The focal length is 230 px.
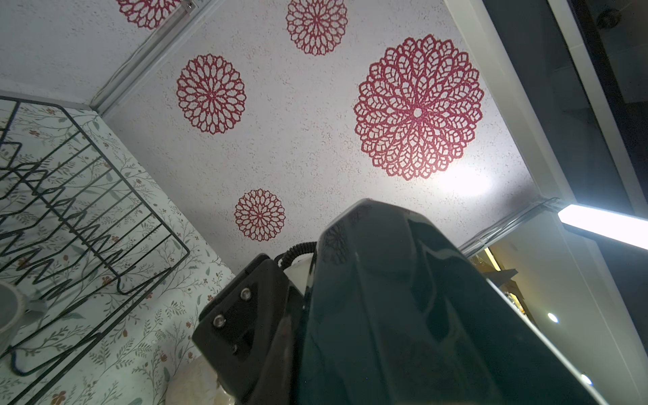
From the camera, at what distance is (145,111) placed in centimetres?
67.8

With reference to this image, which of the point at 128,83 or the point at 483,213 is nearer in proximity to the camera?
the point at 128,83

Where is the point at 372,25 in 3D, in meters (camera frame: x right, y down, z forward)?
(0.175, -0.448, 0.617)

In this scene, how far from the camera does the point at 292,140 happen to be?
69.4 cm

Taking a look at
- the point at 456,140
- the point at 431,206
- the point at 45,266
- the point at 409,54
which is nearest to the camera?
the point at 45,266

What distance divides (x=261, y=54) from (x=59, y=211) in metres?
0.56

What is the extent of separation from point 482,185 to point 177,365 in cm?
91.8

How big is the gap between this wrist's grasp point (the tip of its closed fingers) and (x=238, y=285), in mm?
68

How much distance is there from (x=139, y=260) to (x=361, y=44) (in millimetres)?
738

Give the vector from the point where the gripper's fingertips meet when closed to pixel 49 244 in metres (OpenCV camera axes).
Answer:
(-0.409, 0.014, 0.262)

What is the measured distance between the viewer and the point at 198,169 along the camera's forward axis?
719 mm

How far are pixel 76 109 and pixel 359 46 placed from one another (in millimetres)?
741

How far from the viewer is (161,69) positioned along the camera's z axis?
0.65 meters

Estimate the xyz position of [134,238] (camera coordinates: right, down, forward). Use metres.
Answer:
(-0.375, 0.076, 0.490)

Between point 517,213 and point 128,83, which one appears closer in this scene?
point 128,83

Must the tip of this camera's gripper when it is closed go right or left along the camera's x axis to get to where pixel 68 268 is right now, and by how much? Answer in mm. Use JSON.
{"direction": "left", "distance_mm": 379}

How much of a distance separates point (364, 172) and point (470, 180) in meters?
0.34

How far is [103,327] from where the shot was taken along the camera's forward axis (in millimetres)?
355

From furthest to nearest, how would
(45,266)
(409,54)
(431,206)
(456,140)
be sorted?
(431,206), (456,140), (409,54), (45,266)

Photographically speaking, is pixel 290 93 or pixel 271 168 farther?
pixel 271 168

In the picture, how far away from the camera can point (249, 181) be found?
2.385ft

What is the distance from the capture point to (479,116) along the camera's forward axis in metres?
0.68

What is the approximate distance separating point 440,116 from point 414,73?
0.464 feet

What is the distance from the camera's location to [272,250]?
785 mm

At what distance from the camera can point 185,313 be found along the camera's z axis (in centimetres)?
49.0

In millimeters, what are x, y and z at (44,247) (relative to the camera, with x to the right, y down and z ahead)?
(-408, 68, 349)

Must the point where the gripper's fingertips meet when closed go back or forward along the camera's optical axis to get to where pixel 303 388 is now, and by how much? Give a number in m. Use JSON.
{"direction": "back", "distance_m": 0.038}
